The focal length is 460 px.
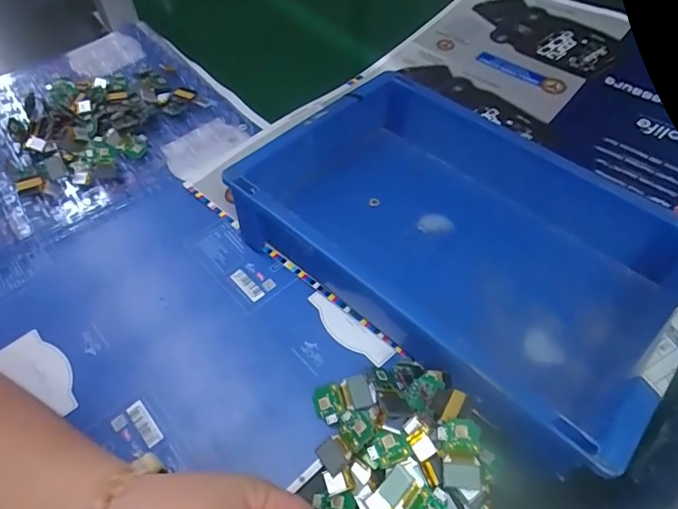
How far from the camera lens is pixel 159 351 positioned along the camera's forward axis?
33.3cm

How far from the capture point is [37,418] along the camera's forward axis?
26.5 cm

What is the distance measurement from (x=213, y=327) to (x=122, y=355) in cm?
6.8

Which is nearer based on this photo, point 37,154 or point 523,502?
point 523,502

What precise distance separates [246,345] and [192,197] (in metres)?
0.15

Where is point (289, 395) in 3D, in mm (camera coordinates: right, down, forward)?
(-34, 97, 314)

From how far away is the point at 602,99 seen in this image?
0.54 meters

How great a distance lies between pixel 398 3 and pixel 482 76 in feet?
2.23

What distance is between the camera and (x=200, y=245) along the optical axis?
38.5cm

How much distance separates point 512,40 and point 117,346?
1.919 feet

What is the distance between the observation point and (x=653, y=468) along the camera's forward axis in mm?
273

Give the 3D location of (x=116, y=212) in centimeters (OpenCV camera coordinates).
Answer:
(-20.0, -3.7, 40.3)

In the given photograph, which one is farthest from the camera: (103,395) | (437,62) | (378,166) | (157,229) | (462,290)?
(437,62)

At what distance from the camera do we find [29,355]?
326mm

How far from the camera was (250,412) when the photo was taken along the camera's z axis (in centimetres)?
30.8

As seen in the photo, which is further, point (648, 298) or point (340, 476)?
point (648, 298)

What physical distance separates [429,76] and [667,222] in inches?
12.81

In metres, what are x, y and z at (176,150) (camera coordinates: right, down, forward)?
(-0.161, -0.103, 0.445)

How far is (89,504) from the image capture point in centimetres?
21.3

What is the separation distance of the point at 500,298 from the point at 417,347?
7.6cm

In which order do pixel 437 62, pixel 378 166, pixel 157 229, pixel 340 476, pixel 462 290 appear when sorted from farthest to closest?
pixel 437 62 > pixel 378 166 > pixel 157 229 > pixel 462 290 > pixel 340 476

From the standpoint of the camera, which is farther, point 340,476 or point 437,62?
point 437,62

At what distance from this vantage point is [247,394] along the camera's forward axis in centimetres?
31.4
